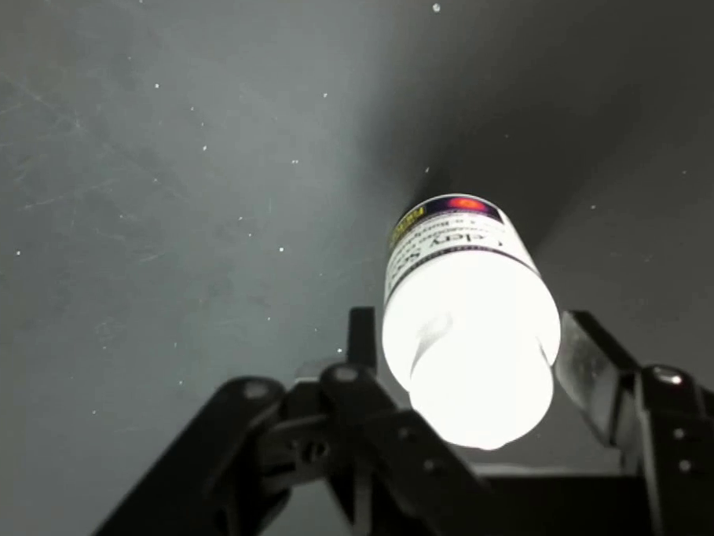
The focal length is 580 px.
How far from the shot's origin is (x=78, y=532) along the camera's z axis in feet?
1.109

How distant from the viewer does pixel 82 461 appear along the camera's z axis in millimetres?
315

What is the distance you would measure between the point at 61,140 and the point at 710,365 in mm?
304

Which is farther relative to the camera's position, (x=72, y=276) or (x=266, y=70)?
(x=72, y=276)

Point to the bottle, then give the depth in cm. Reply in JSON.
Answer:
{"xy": [463, 295], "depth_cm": 16.6}

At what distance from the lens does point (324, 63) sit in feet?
0.729

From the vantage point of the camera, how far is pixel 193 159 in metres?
0.241

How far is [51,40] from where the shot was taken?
227 mm

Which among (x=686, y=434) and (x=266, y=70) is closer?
(x=686, y=434)

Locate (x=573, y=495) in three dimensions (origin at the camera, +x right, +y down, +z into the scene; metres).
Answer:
(0.034, 0.036, 0.090)

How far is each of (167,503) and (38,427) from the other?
26.6 cm

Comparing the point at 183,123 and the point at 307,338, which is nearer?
the point at 183,123

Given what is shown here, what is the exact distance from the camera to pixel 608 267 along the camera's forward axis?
9.76 inches

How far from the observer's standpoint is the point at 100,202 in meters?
0.252

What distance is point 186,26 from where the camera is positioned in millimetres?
221

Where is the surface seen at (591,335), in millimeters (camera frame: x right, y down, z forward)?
(60, 17, 145)

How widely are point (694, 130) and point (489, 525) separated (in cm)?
20.7

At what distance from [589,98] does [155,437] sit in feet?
0.861
